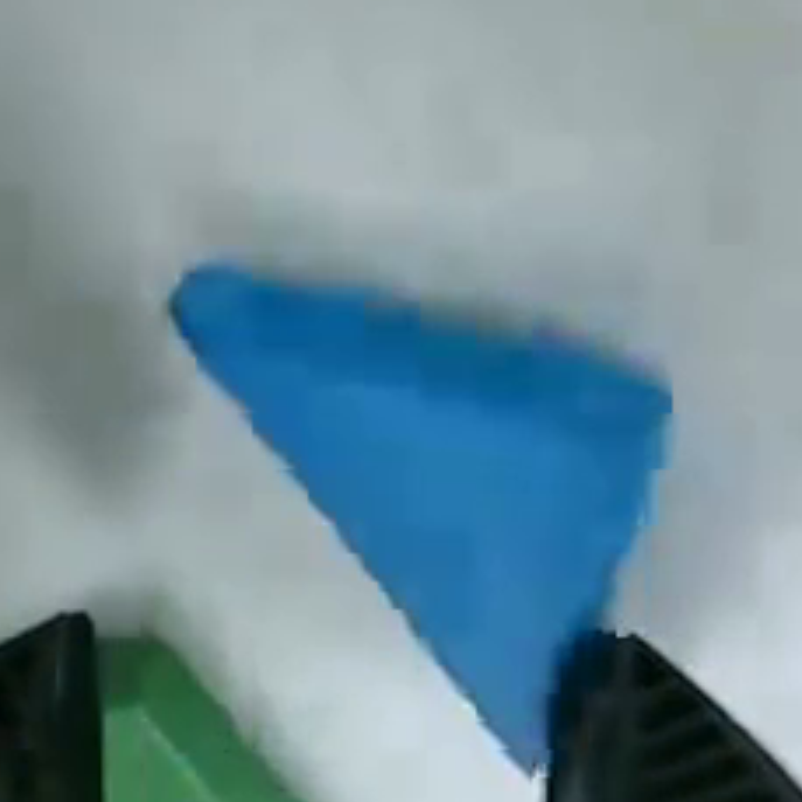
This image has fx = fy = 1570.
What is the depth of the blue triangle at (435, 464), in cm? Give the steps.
Physical size ≈ 2.1 cm
Opposite edges: (344, 537), (583, 347)
Size in the image = sqrt((583 - 344)^2 + (537 - 347)^2) = 305 px
Distance = focal length * physical size / size in the image = 1570 * 2.1 / 305 = 10.8 cm
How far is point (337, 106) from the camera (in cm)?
10.4
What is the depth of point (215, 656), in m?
0.133
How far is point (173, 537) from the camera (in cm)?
12.7
